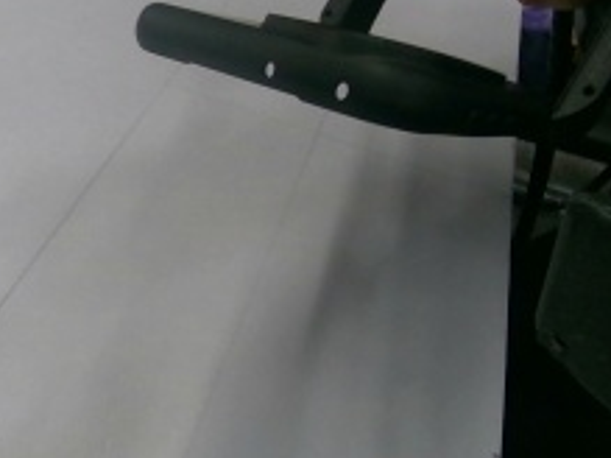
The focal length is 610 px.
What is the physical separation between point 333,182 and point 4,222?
0.541ft

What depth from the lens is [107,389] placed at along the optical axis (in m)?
0.21

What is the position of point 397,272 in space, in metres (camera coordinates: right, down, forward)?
(0.041, 0.020, 0.293)

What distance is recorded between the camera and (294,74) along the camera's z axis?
123mm

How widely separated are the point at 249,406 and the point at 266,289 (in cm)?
5.7

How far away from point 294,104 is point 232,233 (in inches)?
4.42

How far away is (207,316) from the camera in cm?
24.8

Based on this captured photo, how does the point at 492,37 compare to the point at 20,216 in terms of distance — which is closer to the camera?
the point at 20,216

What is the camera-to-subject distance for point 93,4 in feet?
1.29

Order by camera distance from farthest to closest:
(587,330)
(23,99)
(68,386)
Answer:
(23,99) → (68,386) → (587,330)

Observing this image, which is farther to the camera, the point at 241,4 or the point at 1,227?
the point at 241,4

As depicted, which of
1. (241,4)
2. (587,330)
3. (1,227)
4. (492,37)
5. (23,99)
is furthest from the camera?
(492,37)

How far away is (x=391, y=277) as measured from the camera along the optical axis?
0.951 feet

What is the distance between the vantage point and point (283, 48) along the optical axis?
0.409 ft

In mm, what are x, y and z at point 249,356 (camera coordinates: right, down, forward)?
(-23, 51, 241)

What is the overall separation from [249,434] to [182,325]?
2.06 inches

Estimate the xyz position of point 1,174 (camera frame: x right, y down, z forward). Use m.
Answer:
(-0.146, -0.027, 0.273)

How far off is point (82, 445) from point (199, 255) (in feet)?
0.33

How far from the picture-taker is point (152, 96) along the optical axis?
1.113 ft

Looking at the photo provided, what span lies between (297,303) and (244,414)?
0.06 meters

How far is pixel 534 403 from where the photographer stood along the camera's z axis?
26.5 cm

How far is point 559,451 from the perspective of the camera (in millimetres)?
251

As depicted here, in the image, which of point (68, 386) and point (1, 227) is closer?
point (68, 386)
